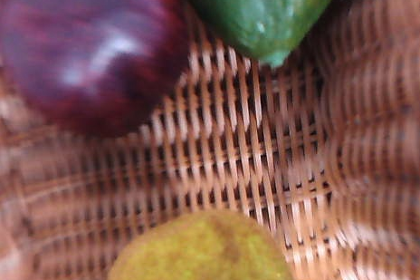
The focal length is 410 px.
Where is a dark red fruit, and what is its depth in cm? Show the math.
Location: (89, 47)
Endpoints: (1, 58), (186, 58)
Size in pixels = 186 - 1 = 185 px
True size ≈ 5.6 cm
Depth = focal length * true size / size in pixels = 410 * 5.6 / 185 = 12.4 cm
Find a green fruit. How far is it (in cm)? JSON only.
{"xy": [265, 12], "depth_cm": 12.6}
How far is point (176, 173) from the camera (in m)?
0.175
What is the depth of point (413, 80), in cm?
11.9
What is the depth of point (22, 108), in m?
0.176
